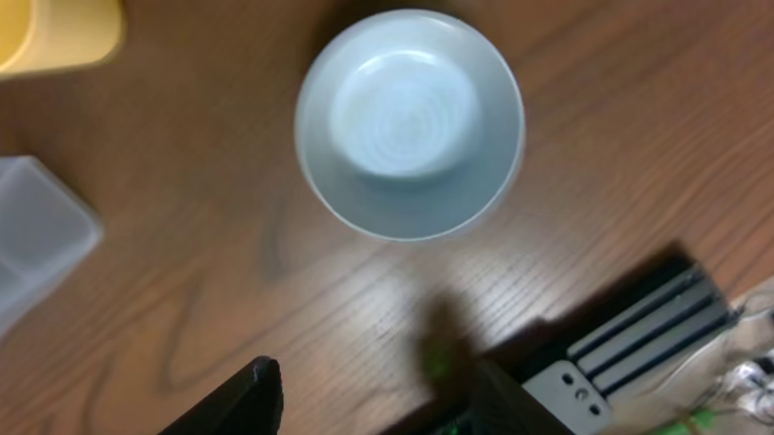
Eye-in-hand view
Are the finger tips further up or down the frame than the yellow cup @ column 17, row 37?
down
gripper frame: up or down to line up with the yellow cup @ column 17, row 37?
up
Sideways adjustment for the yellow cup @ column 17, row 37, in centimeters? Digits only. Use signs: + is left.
+15.8
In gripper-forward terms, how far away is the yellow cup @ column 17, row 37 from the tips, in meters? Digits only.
0.136
